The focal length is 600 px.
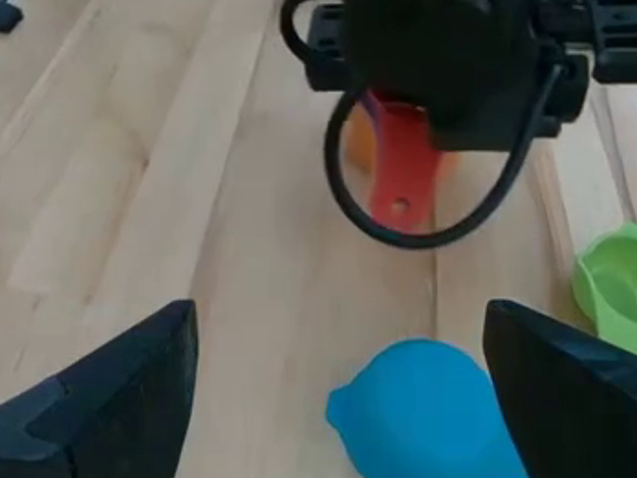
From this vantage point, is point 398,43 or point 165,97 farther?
point 165,97

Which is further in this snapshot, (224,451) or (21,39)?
(21,39)

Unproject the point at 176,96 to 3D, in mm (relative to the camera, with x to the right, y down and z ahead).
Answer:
(-100, -100, 411)

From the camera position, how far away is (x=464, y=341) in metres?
0.336

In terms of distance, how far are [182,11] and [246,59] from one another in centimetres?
7.6

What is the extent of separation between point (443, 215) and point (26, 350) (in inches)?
10.10

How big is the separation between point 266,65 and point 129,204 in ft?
0.549

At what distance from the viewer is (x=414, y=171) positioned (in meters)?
0.326

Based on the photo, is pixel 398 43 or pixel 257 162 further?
pixel 257 162

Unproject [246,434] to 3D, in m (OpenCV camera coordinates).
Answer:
(-0.034, 0.092, 0.282)

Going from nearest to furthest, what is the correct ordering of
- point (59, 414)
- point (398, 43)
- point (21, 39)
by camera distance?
point (59, 414) < point (398, 43) < point (21, 39)

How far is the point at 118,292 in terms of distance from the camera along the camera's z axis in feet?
1.024

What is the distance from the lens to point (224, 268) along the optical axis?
0.334m

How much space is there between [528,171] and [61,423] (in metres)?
0.416

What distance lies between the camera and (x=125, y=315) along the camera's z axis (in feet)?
1.002

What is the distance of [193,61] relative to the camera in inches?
17.17

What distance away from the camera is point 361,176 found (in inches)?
15.60

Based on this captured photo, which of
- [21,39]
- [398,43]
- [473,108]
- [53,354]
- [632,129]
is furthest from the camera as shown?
[632,129]

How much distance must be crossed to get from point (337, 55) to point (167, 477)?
0.921ft

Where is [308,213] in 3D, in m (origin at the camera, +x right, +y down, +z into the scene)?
(-0.007, -0.016, 0.369)

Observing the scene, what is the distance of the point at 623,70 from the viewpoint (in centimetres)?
29.8

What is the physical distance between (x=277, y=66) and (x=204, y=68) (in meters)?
0.056

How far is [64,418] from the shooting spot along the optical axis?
62 mm
